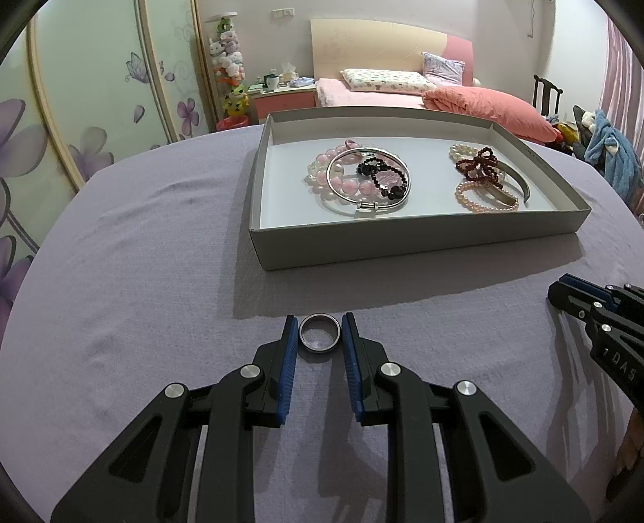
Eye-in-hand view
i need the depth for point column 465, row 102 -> 86.1 cm
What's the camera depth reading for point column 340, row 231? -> 13.1 cm
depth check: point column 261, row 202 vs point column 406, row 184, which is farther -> point column 406, row 184
